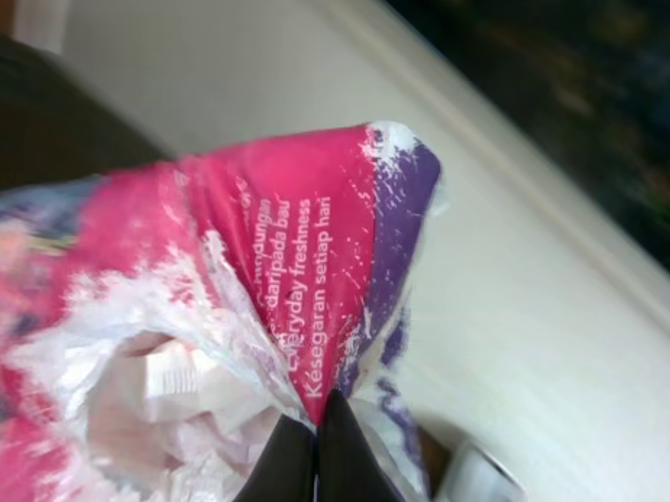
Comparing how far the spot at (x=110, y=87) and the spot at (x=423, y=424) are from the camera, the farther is the spot at (x=423, y=424).
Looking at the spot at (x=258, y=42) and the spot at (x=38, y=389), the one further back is the spot at (x=258, y=42).
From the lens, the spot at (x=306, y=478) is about 6.4 cm away.
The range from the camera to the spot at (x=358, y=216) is 11.6 cm.
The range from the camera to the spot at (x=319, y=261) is 11.1 cm.
